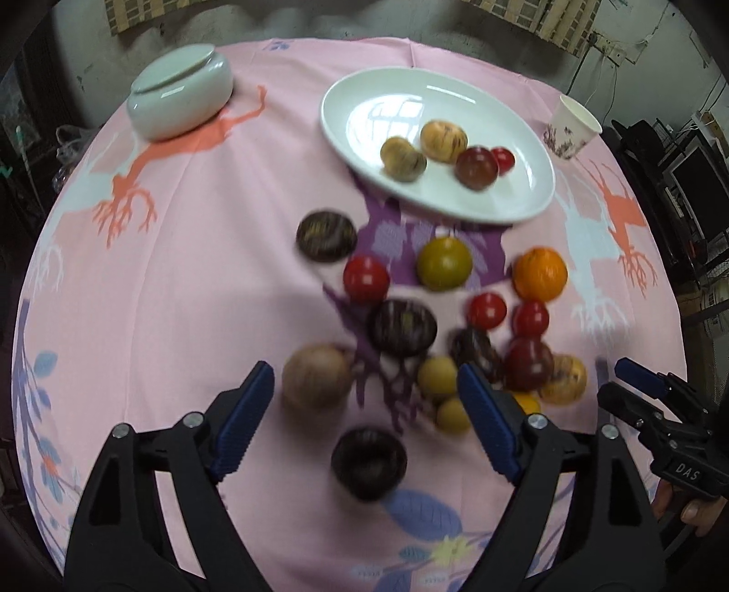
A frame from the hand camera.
range to the white lidded bowl at pixel <180, 98>	0.19 metres.
further back: the white plate at pixel <524, 201> or the brown fruit at pixel <317, 383>	The white plate.
camera range to the paper cup at pixel <570, 128>	0.24 metres.
the surface at <415, 163> distance to camera	0.20 metres.
distance from camera to the surface at <221, 155>	0.22 metres.
